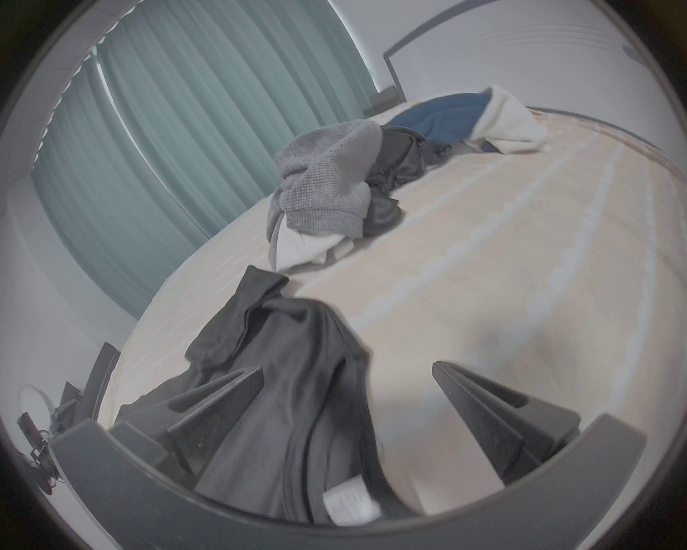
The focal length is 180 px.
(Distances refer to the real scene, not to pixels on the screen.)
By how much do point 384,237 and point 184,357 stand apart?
0.333 meters

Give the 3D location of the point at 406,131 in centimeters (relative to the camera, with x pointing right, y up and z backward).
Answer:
(10.2, 22.9, -24.1)

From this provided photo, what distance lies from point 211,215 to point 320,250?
1.489 m

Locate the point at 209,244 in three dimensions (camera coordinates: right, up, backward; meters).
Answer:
(-0.720, 0.172, -0.863)

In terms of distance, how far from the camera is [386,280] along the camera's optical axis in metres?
0.152

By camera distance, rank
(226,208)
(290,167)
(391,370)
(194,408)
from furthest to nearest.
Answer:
1. (226,208)
2. (290,167)
3. (391,370)
4. (194,408)

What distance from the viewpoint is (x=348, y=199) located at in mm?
168

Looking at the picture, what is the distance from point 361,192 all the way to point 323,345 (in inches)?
5.74

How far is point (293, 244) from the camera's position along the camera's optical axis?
0.199 metres

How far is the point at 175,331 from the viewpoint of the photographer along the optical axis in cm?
29.8

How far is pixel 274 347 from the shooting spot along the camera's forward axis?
0.148 m

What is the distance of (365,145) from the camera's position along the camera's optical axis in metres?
0.202

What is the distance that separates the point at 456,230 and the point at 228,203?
150.7cm

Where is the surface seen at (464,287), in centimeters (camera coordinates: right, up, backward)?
(8.4, -0.8, -11.4)

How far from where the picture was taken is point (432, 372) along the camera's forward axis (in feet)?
0.297

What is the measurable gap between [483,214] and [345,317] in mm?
165

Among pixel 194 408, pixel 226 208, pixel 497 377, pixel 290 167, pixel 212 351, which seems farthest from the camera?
pixel 226 208

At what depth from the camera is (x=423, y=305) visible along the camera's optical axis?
0.121 metres

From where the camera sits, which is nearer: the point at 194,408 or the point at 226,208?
the point at 194,408

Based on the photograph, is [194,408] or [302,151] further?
[302,151]

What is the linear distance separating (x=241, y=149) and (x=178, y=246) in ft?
3.167

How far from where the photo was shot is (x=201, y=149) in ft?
3.033

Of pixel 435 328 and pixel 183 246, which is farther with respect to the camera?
pixel 183 246
